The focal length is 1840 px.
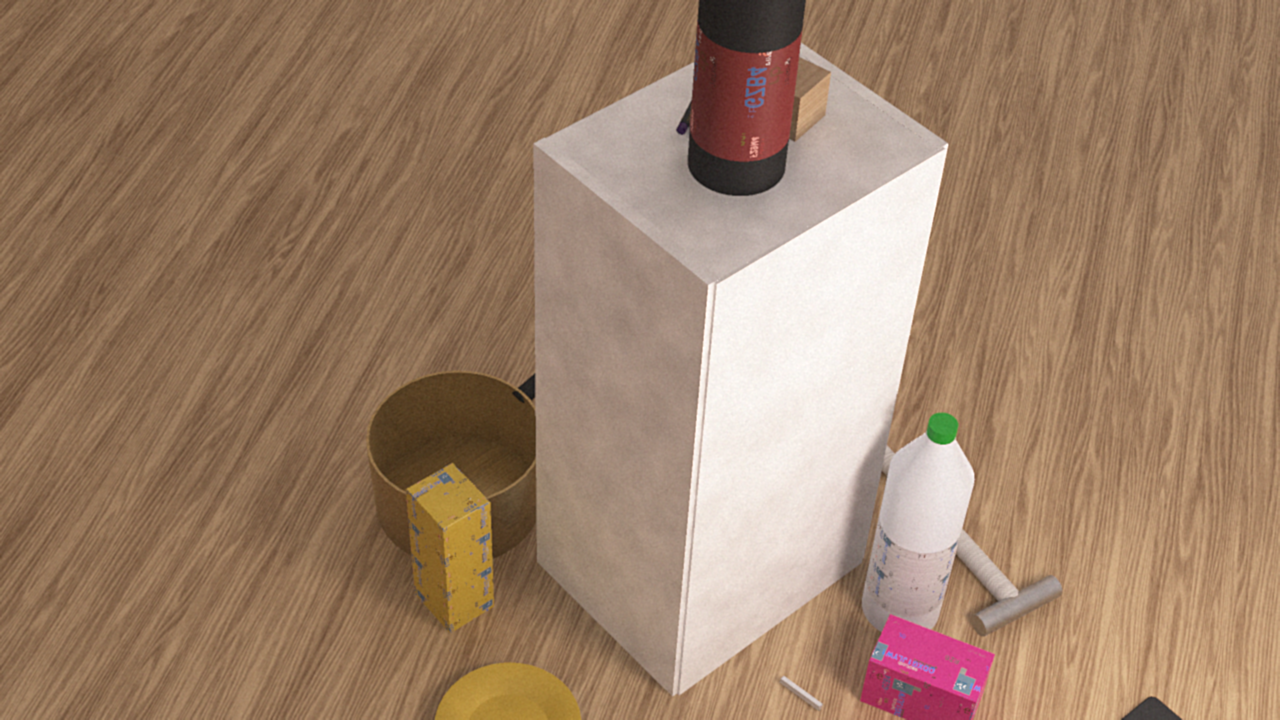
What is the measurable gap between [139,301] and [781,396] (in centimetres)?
100.6

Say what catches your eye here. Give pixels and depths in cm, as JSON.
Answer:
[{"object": "box", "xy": [451, 547], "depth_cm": 192.0}]

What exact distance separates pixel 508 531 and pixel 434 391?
19.7 centimetres

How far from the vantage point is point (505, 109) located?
2654mm

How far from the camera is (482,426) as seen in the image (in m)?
2.199

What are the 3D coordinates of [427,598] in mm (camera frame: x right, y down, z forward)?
(-235, 264, 2030)

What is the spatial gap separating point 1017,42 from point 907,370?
0.736 meters

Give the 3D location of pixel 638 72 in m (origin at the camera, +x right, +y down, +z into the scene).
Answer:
(-0.002, -0.427, 2.725)

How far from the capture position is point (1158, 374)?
2.335m

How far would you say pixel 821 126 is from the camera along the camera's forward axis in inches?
66.11

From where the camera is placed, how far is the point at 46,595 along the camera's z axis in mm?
2040

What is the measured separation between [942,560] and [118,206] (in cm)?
123.1

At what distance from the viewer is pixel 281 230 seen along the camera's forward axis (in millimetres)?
2461

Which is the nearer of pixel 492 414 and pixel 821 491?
pixel 821 491

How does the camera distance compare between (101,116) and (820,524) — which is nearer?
(820,524)

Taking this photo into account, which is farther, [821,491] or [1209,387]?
[1209,387]

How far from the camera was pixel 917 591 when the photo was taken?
6.489 ft

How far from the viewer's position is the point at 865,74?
2741mm
